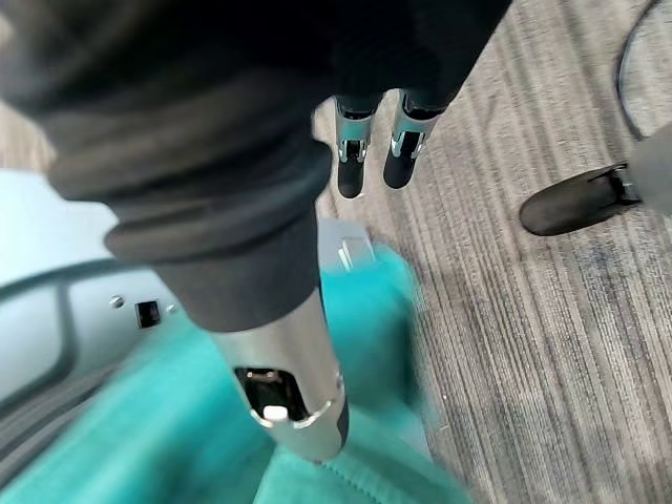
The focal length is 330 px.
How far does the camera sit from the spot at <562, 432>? Roughly 18.0 in
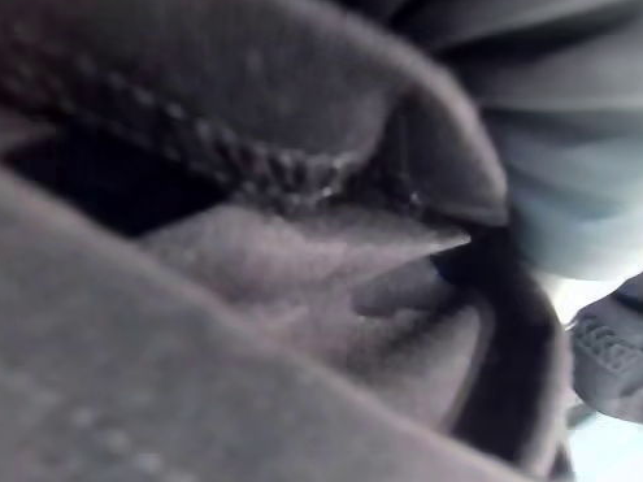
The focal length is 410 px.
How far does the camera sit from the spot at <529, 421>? Roughly 3.0 in
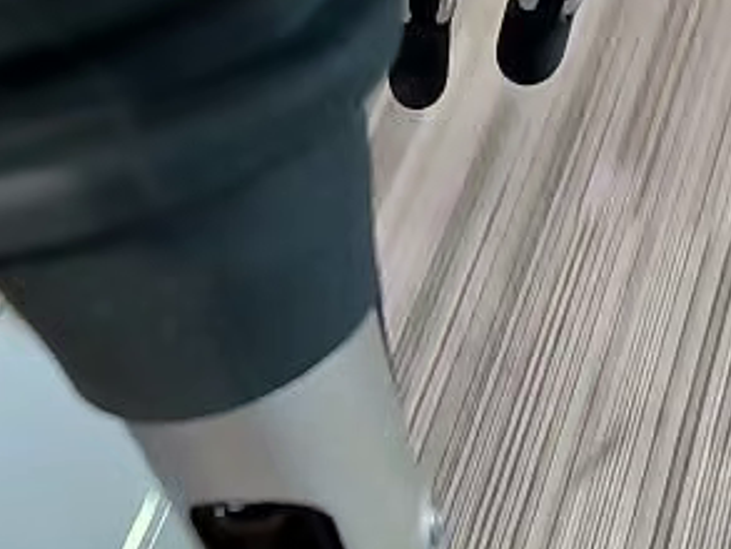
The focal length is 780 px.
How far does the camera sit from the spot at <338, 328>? Roughly 2.7 in
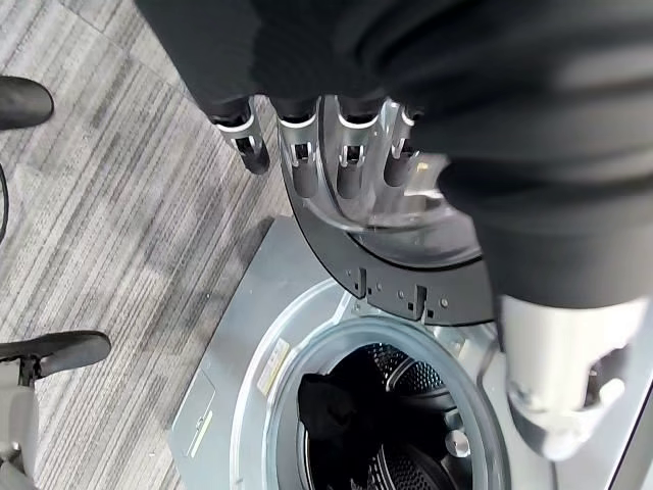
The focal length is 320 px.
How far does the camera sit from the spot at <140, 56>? Roughly 20.2 in
